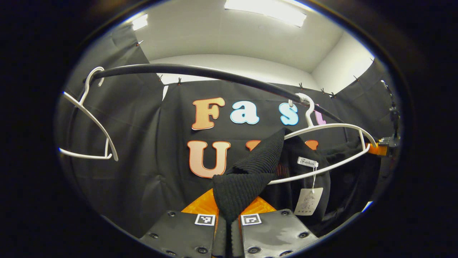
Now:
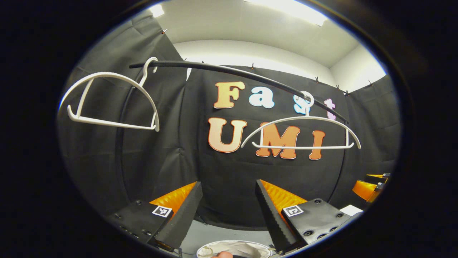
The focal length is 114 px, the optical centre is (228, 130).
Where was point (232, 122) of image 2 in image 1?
[214, 144]
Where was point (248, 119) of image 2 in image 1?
[231, 139]
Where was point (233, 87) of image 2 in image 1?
[212, 104]
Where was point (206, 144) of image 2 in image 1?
[188, 170]
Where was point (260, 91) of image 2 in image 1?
[242, 106]
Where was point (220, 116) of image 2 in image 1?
[200, 139]
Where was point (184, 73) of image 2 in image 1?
[159, 93]
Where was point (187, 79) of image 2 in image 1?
[163, 99]
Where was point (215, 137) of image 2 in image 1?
[197, 162]
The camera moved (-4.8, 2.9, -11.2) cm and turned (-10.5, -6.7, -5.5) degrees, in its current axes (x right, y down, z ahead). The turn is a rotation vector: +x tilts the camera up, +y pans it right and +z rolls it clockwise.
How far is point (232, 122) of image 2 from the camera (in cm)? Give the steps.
Same point in image 1: (214, 144)
Lens distortion: small
Without the rotation = (214, 144) rotated by (10.5, 6.7, 5.5) degrees = (227, 122)
Shift in x = 227 - 232 = -5 px, too small to triangulate
Depth by eye ≈ 98.6 cm
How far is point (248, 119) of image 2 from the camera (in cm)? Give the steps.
Same point in image 1: (231, 139)
Lens distortion: small
Without the rotation = (231, 139) rotated by (10.5, 6.7, 5.5) degrees = (245, 119)
Shift in x = 245 - 248 = -3 px, too small to triangulate
Depth by eye ≈ 96.6 cm
